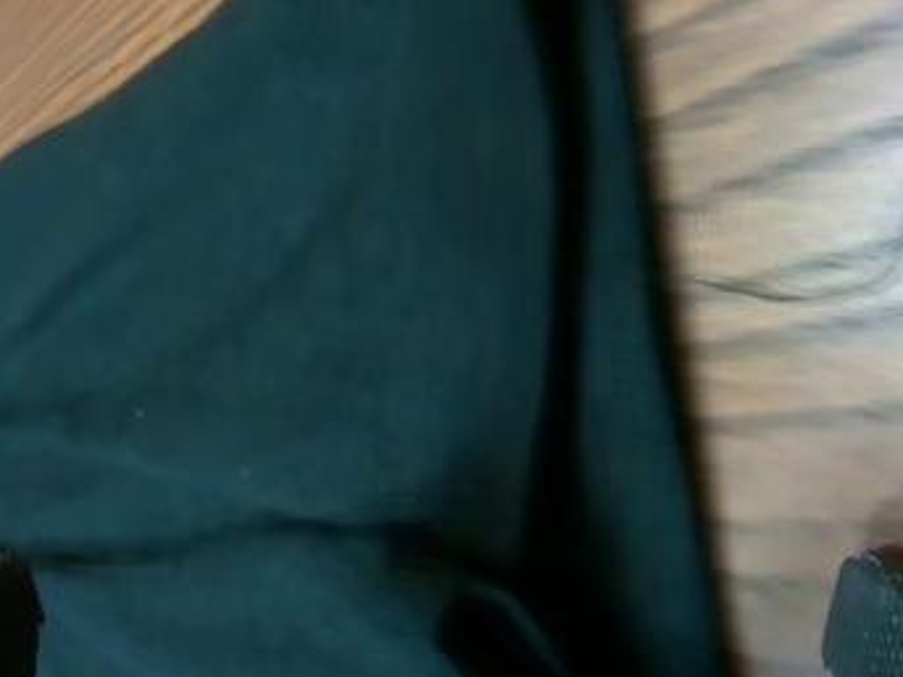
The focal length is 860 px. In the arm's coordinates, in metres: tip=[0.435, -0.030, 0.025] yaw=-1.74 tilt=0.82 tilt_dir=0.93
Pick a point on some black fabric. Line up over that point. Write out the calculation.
Black fabric: pixel (246, 367)
Where the gripper would land: (609, 513)
Gap right in the image ≈ -0.092 m
Gap up in the image ≈ 0.009 m
Image right, in the arm's axes = (cos(yaw), sin(yaw)) = (cos(-1.74), sin(-1.74)) = (-0.168, -0.986)
Image up, in the arm's axes = (-sin(yaw), cos(yaw)) = (0.986, -0.168)
Move = gap right · image right + gap up · image up = -0.092 · (-0.168, -0.986) + 0.009 · (0.986, -0.168) = (0.024, 0.089) m
Target = tip + move = (0.435, -0.030) + (0.024, 0.089) = (0.459, 0.059) m
Distance to move = √(0.024² + 0.089²) = 0.092 m
Lined up already (within 0.02 m)? 0.092 ≥ 0.02, so no
